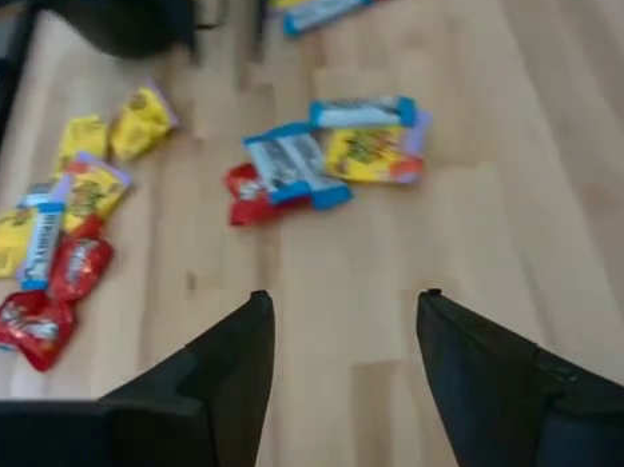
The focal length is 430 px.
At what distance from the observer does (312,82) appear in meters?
0.421

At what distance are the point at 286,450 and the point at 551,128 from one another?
0.306 meters

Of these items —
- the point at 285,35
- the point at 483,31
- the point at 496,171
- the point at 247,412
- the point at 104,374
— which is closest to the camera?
the point at 247,412

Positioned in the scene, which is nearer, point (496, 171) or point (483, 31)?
point (496, 171)

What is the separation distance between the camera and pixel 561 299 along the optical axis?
282 mm

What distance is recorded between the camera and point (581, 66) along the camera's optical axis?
1.130 ft

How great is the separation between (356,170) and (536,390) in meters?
0.305

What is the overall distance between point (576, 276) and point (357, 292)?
0.147m

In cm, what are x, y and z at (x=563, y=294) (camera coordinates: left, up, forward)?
(-16.4, -4.0, 28.3)

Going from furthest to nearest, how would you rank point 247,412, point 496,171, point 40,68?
point 40,68 → point 496,171 → point 247,412

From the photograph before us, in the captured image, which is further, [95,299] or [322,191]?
[95,299]

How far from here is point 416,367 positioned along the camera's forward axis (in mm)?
292

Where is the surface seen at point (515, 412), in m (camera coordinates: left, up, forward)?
(-0.031, -0.027, 0.065)

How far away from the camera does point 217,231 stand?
38.4cm

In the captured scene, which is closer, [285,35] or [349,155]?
[349,155]

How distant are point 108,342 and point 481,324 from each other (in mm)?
364

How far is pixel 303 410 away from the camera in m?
0.302

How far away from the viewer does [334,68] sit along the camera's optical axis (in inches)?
16.54

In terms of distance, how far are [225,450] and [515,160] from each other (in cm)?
32.5

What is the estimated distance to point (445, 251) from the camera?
31.7cm

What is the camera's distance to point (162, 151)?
444mm

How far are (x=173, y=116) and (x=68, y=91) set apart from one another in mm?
192

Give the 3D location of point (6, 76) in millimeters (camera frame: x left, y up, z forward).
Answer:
(404, 207, 562)
